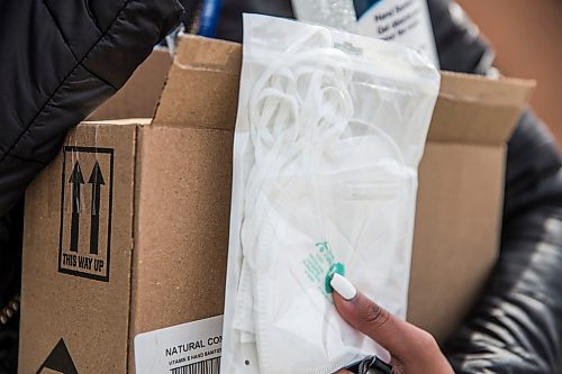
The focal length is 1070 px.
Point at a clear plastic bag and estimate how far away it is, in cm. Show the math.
Position in the image: (319, 190)
Edges: (289, 372), (343, 32)
Apparent size = √((343 - 289)² + (372 - 32)²) = 344 px
Actual size ≈ 23.2 cm
Distance = focal length × actual size / apparent size = 1070 × 23.2 / 344 = 72.2 cm
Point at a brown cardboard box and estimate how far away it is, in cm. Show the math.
Position in the image: (177, 212)
Edges: (24, 253), (500, 163)
Apparent size = √((500 - 24)² + (253 - 163)²) = 484 px
Actual size ≈ 32.5 cm
Distance = focal length × actual size / apparent size = 1070 × 32.5 / 484 = 71.8 cm
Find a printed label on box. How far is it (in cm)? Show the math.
Position in the image: (85, 212)
Edges: (84, 276), (88, 147)
Apparent size = √((88 - 84)² + (276 - 147)²) = 129 px
Actual size ≈ 8.6 cm
Distance = focal length × actual size / apparent size = 1070 × 8.6 / 129 = 71.3 cm
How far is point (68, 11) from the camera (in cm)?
69.6
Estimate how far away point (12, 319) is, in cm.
80.0
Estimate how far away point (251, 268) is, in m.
0.699
